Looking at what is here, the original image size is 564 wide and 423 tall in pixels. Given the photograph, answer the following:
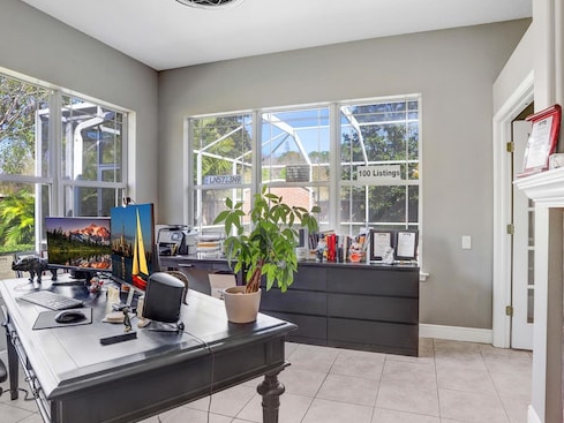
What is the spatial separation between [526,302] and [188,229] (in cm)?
342

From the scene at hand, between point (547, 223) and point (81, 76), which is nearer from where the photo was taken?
point (547, 223)

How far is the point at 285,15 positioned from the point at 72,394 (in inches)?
128

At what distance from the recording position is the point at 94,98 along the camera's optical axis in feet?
12.4

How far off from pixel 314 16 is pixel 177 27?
1.33 meters

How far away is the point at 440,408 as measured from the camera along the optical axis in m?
2.32

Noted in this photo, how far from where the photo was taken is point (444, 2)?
3004 millimetres

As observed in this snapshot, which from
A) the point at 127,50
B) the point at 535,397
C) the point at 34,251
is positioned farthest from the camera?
the point at 127,50

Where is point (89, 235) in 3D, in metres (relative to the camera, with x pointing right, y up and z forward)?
(-1.21, -0.15, 2.29)

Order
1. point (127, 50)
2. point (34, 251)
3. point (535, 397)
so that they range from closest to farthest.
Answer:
point (535, 397)
point (34, 251)
point (127, 50)

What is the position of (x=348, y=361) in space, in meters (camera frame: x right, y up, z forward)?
(0.57, -1.27, 3.06)

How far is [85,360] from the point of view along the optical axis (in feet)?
3.93

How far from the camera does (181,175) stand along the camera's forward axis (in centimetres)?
458

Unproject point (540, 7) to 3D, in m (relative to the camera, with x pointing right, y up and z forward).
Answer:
(1.41, 1.11, 1.92)

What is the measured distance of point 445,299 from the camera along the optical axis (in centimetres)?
351

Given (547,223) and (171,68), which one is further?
(171,68)

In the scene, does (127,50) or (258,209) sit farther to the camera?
(127,50)

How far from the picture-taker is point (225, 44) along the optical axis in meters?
3.86

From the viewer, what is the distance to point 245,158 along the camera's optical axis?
14.2ft

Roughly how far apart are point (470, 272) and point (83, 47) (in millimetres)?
4373

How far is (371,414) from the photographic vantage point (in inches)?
89.3

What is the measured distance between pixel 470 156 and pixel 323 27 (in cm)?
188

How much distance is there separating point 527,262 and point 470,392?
1.38m
